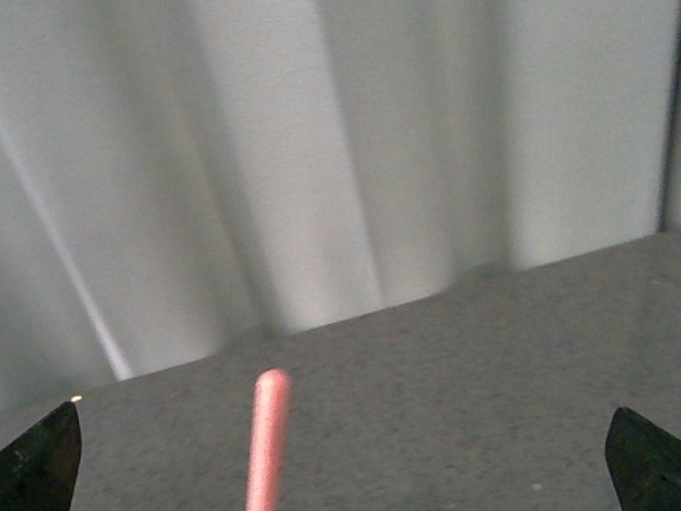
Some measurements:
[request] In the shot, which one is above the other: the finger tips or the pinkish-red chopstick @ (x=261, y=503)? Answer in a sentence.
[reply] In the shot, the finger tips are above the pinkish-red chopstick @ (x=261, y=503).
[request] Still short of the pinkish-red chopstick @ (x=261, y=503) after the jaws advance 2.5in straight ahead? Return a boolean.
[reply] false
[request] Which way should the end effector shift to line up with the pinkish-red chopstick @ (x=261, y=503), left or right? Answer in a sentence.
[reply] To bring the tool in line with the pinkish-red chopstick @ (x=261, y=503), nudge it left.
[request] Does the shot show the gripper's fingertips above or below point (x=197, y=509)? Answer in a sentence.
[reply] In the shot, the gripper's fingertips are above point (x=197, y=509).
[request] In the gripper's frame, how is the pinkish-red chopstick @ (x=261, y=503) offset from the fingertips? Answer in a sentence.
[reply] In the end effector's own frame, reaching the pinkish-red chopstick @ (x=261, y=503) takes a move of 0.4in left, 2.8in down and 1.6in forward.
